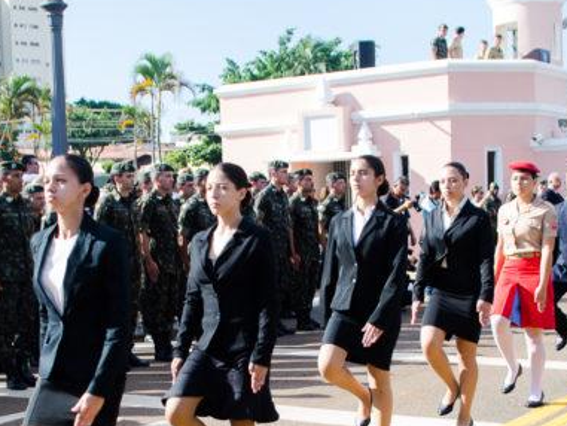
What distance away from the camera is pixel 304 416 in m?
8.75

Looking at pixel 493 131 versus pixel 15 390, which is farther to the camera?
pixel 493 131

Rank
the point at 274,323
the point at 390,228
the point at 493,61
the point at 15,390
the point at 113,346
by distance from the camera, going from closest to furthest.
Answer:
the point at 113,346 → the point at 274,323 → the point at 390,228 → the point at 15,390 → the point at 493,61

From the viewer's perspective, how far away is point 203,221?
1324cm

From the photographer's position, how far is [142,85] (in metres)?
78.4

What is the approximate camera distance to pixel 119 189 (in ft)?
41.6

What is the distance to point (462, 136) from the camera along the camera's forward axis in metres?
33.3

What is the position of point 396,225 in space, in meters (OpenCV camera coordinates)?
(0.71, 0.09, 6.92)

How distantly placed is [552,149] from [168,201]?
22668 millimetres

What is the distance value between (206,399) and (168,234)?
800cm

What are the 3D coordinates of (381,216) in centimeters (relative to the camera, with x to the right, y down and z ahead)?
(61, 3, 692)

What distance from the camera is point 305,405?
30.3 ft

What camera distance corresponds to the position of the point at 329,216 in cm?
1616

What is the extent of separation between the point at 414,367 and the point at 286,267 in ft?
14.0

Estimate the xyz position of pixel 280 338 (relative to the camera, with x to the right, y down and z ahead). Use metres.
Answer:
(-0.04, 1.65, 14.23)

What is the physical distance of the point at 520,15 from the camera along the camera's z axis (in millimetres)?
39628

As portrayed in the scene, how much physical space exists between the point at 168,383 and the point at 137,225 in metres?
2.69

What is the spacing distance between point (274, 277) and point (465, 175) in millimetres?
3098

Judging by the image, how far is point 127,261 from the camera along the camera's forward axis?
4.67 metres

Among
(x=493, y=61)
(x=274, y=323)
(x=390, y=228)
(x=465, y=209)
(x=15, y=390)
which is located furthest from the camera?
(x=493, y=61)

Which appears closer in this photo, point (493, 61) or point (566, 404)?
point (566, 404)

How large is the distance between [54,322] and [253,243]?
1.28 metres

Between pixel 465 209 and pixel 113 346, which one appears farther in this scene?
pixel 465 209
